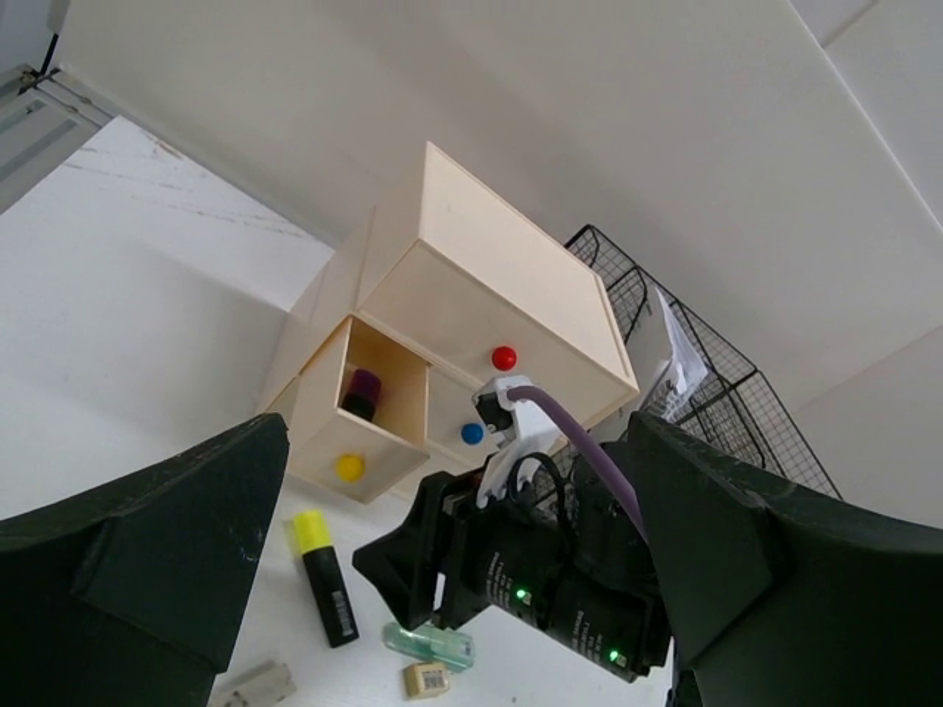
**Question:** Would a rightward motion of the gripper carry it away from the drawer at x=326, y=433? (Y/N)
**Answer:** Y.

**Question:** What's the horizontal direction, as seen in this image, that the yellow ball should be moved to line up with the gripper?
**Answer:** Right.

